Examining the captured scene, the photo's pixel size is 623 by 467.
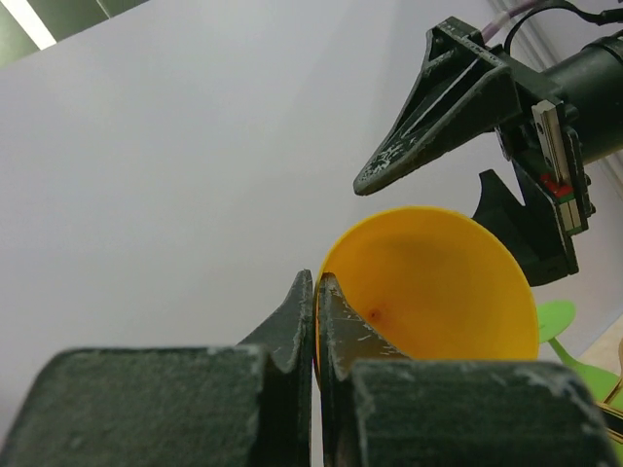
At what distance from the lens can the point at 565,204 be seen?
18.5 cm

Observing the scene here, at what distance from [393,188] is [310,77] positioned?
0.802 feet

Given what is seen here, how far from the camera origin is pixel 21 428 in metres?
0.031

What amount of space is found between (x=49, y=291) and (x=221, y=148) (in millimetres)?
329

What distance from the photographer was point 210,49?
0.636m

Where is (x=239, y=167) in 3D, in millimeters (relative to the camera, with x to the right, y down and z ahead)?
(-125, -108, 622)

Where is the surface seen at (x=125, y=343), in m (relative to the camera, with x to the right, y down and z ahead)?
(-0.283, 0.162, 0.557)

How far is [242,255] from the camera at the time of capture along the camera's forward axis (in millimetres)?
609

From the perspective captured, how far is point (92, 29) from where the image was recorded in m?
0.604

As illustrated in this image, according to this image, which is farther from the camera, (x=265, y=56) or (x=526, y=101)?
(x=265, y=56)

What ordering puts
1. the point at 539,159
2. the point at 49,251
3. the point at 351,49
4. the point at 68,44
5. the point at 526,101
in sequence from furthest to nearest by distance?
the point at 351,49, the point at 68,44, the point at 49,251, the point at 539,159, the point at 526,101

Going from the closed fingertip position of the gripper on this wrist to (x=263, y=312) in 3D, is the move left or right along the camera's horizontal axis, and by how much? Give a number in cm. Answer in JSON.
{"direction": "left", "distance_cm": 8.6}

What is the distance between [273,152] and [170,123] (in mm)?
169

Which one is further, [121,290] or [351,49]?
[351,49]

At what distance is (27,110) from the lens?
565 mm

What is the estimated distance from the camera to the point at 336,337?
0.085m

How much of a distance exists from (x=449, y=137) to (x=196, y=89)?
560 millimetres

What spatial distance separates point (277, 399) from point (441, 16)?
85.8 centimetres

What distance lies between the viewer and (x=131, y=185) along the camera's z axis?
58.3 centimetres

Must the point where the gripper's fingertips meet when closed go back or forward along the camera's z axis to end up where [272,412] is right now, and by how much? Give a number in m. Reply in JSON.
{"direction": "back", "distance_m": 0.106}

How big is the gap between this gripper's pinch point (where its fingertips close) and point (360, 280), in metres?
0.037

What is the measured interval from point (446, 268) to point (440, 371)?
142 millimetres

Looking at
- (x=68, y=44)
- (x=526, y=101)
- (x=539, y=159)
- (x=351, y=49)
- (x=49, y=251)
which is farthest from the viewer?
(x=351, y=49)

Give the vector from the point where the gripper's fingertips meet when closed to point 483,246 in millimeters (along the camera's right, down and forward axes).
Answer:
(64, -14, -1)

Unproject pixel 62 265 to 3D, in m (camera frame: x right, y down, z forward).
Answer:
(-0.370, 0.045, 0.549)

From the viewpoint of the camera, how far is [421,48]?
2.357ft
